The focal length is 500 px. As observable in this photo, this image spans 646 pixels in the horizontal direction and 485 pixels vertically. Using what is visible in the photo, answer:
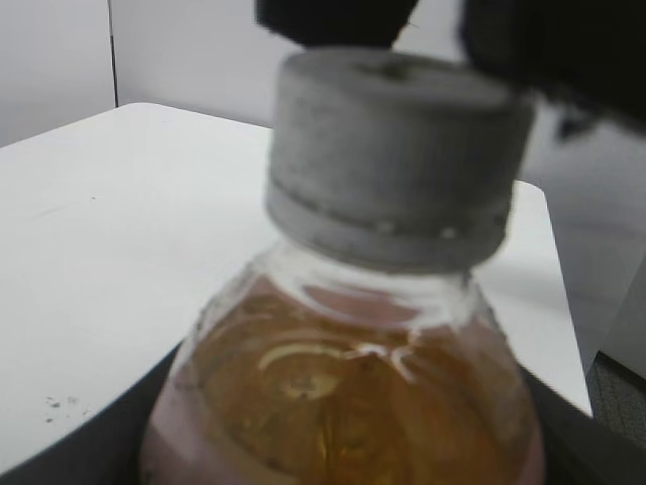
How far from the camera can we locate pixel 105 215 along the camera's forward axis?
0.471 metres

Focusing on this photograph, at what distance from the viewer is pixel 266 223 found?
0.493m

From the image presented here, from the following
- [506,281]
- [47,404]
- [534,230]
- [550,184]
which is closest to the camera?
[47,404]

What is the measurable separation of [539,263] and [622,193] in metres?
0.238

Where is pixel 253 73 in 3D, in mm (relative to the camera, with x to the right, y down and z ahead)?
(-100, -219, 716)

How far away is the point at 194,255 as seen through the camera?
16.93 inches

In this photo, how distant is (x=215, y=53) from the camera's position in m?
0.722

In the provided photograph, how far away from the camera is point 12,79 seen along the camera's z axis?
646 millimetres

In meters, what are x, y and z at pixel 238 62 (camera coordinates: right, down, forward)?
(-0.121, -0.235, 0.717)

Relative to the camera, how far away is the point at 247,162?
24.80 inches

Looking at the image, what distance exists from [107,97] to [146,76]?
7.8 cm

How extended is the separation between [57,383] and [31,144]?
40.9cm

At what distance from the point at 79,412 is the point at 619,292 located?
670 mm

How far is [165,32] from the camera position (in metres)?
0.736

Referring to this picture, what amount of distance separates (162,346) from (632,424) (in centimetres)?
113.2

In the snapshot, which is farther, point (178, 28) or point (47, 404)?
point (178, 28)

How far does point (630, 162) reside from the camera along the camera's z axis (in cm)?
60.5

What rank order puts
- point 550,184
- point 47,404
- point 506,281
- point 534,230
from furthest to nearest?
point 550,184
point 534,230
point 506,281
point 47,404

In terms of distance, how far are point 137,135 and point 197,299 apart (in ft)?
1.221

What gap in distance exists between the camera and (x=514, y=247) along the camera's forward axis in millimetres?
493

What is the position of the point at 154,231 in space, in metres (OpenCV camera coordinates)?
(-0.154, 0.005, 0.456)

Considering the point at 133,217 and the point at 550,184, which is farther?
the point at 550,184
